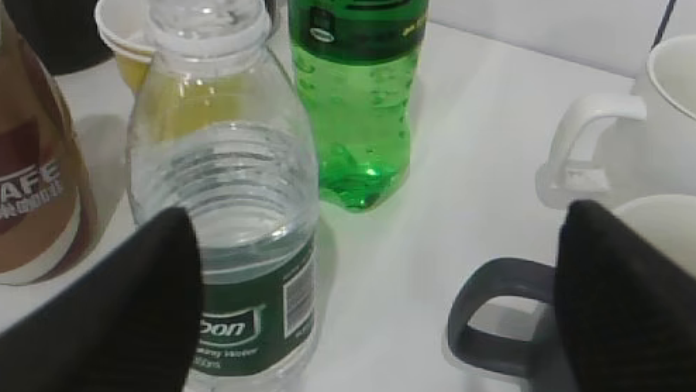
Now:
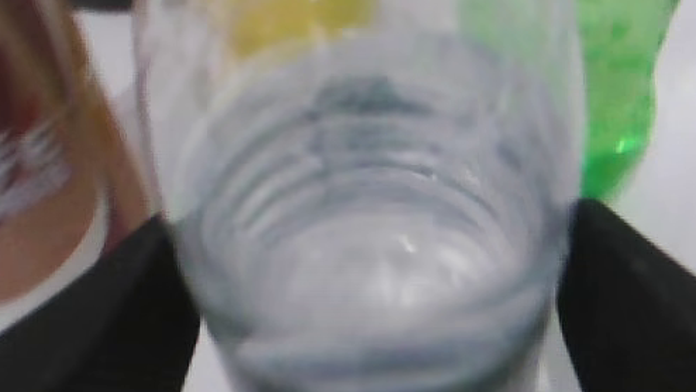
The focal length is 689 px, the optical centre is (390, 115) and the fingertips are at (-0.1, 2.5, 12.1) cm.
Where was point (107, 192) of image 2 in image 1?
[80, 199]
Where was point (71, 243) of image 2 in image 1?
[60, 229]
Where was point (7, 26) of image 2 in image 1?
[37, 106]
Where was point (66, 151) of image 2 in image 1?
[63, 174]
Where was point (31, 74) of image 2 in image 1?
[49, 131]
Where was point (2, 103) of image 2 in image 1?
[35, 148]
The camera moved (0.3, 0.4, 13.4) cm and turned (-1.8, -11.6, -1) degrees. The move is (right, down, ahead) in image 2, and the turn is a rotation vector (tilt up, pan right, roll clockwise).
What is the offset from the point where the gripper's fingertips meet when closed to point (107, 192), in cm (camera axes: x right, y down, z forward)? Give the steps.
Same point in image 1: (80, 199)
Lens distortion: small
Without the rotation = (80, 199) rotated by (1.8, 11.6, 1) degrees = (235, 168)
Parallax in x = 235 - 107 = 128 px
Pixels from centre = 235 - 390 = -155 px
Depth = (focal length * move right - pixels from centre * move ahead) / parallax = (689 * 0.3 - (-155) * 13.4) / 128 = (206.7 - (-2077)) / 128 = 2283.7 / 128 = 17.8 cm
Right of the camera = (x - centre x) * depth / focal length = (107 - 390) * 17.8 / 689 = -7.3 cm
Down from the camera = (y - centre y) * depth / focal length = (192 - 115) * 17.8 / 689 = 2.0 cm
Offset = (right, down, depth) - fingertips = (-7.3, 2.0, 17.8) - (-0.1, 2.5, 12.1) = (-7.2, -0.5, 5.7) cm
If I closed now, would that point be between the fingertips? no
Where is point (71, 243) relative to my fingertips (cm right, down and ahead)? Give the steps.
Same point in image 1: (60, 229)
Lens distortion: small
Without the rotation = (60, 229) rotated by (1.8, 11.6, 1) degrees = (218, 195)
Parallax in x = 218 - 71 = 147 px
Pixels from centre = 218 - 390 = -172 px
Depth = (focal length * move right - pixels from centre * move ahead) / parallax = (689 * 0.3 - (-172) * 13.4) / 147 = (206.7 - (-2304.8)) / 147 = 2511.5 / 147 = 17.1 cm
Right of the camera = (x - centre x) * depth / focal length = (71 - 390) * 17.1 / 689 = -7.9 cm
Down from the camera = (y - centre y) * depth / focal length = (243 - 115) * 17.1 / 689 = 3.2 cm
Offset = (right, down, depth) - fingertips = (-7.9, 3.2, 17.1) - (-0.1, 2.5, 12.1) = (-7.8, 0.7, 5.0) cm
If I closed now, would that point be between the fingertips? no
